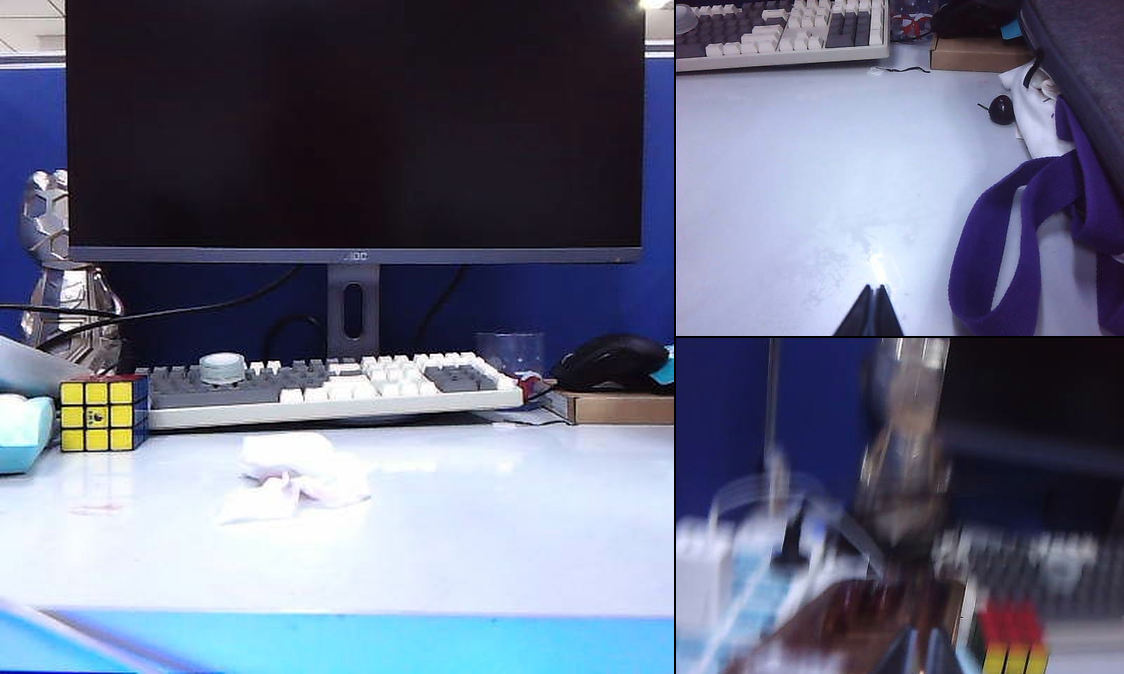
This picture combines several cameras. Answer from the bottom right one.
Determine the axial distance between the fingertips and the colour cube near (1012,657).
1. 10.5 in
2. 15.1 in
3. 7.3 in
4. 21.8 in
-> 3.
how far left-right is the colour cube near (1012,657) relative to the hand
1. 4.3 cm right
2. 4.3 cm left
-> 1.
